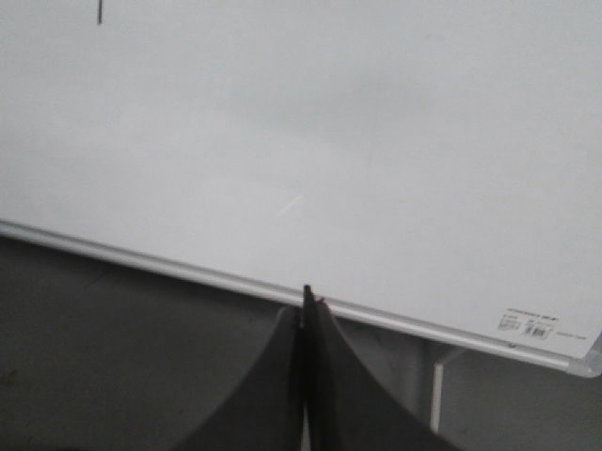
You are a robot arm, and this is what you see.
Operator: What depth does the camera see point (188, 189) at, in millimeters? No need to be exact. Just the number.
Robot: 418
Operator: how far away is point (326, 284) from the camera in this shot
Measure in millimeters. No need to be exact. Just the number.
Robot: 444
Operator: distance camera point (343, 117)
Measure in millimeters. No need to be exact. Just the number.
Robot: 361
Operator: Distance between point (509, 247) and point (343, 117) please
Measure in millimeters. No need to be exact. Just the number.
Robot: 177
